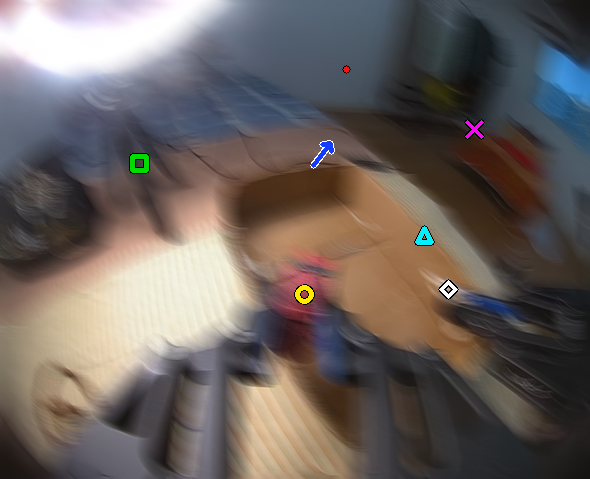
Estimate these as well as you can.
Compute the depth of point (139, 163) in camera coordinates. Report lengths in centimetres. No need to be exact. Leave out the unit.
20

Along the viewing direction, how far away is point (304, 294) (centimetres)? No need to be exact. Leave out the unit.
10

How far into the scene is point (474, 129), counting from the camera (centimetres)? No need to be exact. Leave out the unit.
200

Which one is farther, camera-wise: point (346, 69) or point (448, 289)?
point (346, 69)

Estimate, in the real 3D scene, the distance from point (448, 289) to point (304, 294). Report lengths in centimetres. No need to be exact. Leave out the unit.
12

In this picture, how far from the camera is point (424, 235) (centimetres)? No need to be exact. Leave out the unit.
21

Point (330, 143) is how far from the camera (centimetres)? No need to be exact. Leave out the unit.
45

